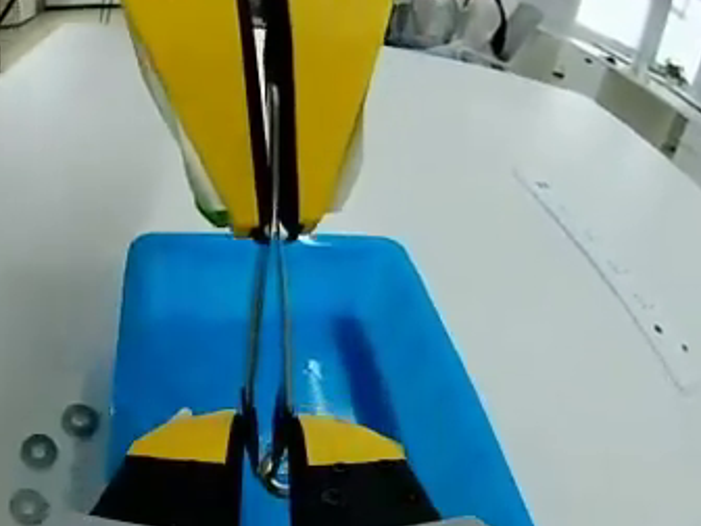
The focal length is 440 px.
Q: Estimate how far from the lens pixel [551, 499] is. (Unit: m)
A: Looks like 0.177 meters.
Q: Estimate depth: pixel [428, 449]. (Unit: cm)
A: Close to 15.6 centimeters.
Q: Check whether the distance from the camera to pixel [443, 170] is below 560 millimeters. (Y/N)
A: Y
